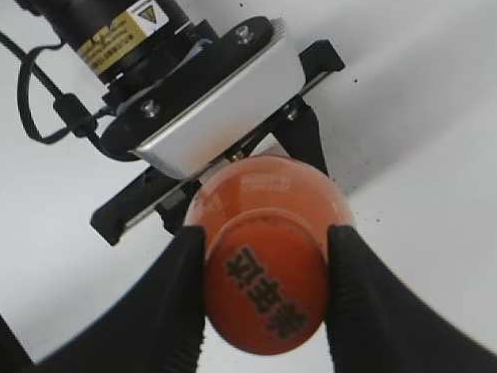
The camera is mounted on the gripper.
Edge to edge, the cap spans 1 inch.
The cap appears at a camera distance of 4 inches.
